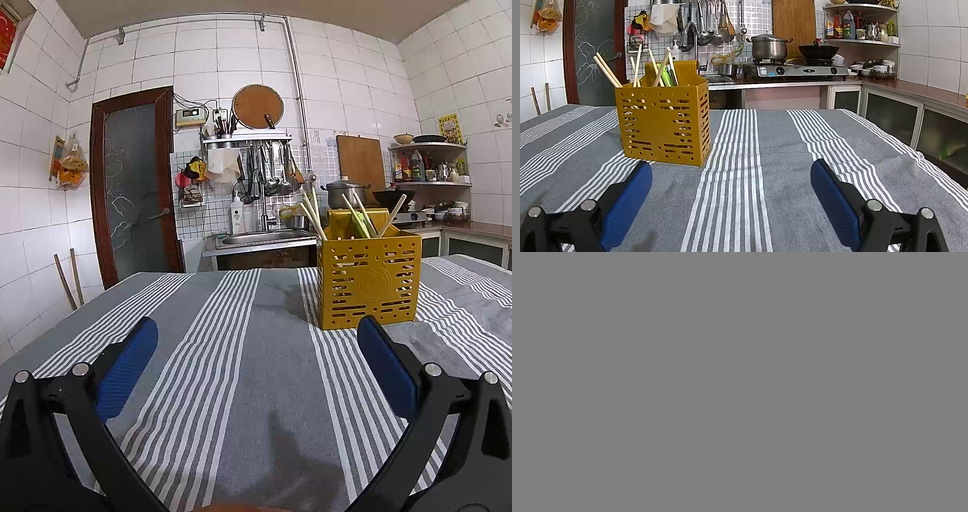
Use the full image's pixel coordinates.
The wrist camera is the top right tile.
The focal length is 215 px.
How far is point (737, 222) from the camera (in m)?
0.206
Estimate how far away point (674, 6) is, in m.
1.420
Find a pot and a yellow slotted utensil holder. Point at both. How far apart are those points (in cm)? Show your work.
Pot: pixel (769, 48), depth ≈ 134.4 cm
Yellow slotted utensil holder: pixel (665, 119), depth ≈ 32.5 cm
Gap in the image plane ≈ 51.6 cm
Depth gap = 134.4 - 32.5 = 101.9 cm
Total distance = sqrt(gap in the image plane^2 + depth gap^2) = sqrt(51.6^2 + 101.9^2) = 114.2 cm
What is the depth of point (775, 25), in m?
1.690
